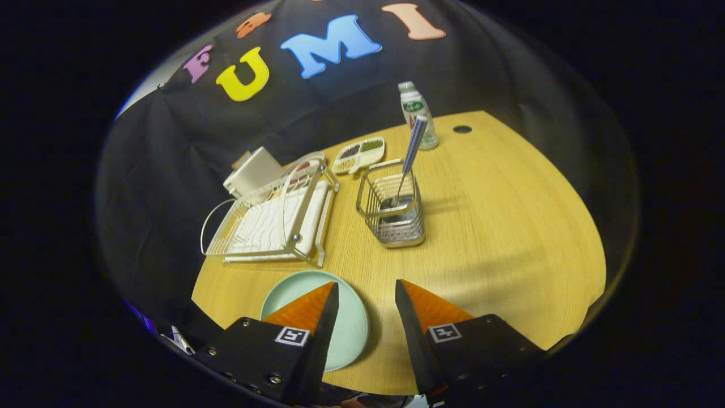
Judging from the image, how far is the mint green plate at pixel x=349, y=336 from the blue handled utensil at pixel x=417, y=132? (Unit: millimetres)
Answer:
302 mm.
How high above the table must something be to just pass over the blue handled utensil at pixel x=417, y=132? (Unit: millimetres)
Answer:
175 mm.
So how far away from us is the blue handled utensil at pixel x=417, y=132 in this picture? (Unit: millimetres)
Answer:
175 mm.
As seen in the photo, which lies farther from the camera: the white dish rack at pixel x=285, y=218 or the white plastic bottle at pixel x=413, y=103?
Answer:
The white dish rack.
